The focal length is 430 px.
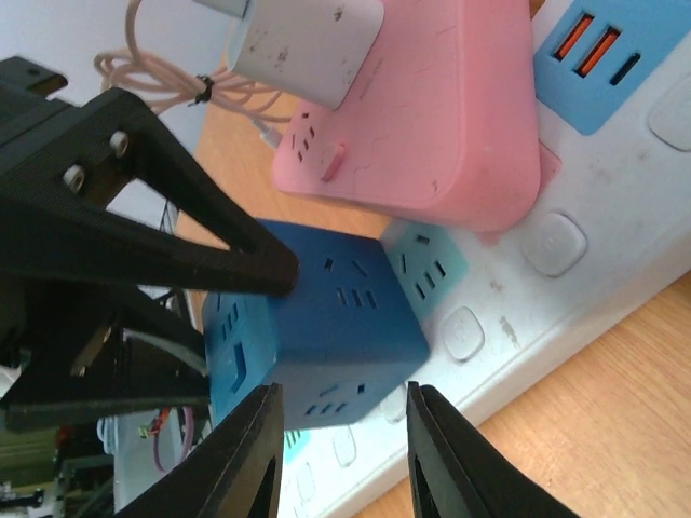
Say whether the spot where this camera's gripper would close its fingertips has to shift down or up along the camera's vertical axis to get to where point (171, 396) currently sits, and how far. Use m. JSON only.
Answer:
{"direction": "down", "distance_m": 0.019}

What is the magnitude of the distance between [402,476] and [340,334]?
86mm

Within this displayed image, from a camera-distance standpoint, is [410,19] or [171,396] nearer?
[410,19]

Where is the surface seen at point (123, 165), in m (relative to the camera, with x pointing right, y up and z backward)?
(-0.065, 0.027, -0.125)

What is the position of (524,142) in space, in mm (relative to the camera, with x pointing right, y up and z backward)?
(49, 30, -114)

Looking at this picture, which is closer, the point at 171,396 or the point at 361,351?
the point at 361,351

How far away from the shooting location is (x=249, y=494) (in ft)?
0.219

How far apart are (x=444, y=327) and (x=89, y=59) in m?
0.612

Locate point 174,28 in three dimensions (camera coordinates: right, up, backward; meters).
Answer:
(-0.226, 0.305, -0.564)

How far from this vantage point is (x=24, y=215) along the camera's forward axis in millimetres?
89

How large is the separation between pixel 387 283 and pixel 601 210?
78 mm

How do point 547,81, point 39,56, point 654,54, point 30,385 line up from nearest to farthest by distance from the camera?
point 654,54
point 547,81
point 30,385
point 39,56

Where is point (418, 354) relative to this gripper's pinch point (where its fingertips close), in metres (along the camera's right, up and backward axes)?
(0.026, 0.000, -0.051)

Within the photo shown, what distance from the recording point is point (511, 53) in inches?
4.65

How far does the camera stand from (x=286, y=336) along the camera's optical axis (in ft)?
0.401

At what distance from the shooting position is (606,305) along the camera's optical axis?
11.1 cm

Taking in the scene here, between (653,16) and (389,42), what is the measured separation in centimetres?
7.1

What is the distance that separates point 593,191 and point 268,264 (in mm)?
91

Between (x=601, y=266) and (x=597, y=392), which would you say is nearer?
(x=601, y=266)

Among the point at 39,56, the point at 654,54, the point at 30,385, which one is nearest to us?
the point at 654,54

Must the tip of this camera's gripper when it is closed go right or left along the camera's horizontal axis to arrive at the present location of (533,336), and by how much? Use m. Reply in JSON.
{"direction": "right", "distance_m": 0.053}

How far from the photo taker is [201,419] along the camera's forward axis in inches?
16.94

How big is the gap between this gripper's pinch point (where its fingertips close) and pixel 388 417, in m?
0.078

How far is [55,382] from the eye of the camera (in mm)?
146

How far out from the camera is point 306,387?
0.442ft

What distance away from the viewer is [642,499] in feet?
0.390

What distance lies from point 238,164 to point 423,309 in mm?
342
